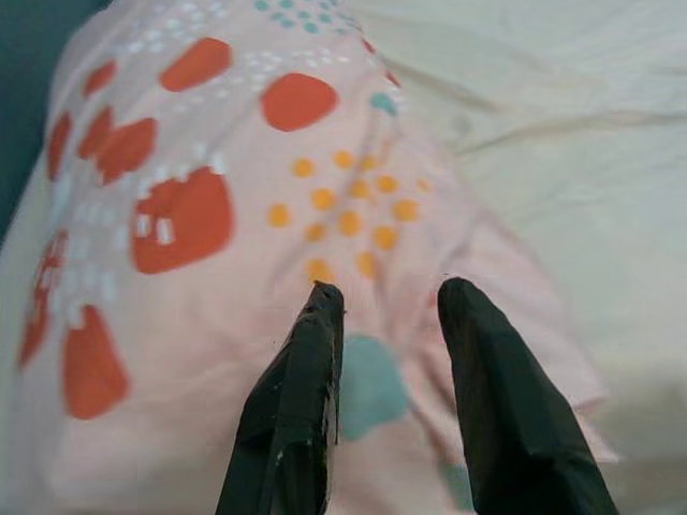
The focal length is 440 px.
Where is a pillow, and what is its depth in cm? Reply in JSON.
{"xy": [203, 215], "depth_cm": 24.7}
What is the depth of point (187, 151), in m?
0.279
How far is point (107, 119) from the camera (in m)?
0.339
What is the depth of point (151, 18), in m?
0.416
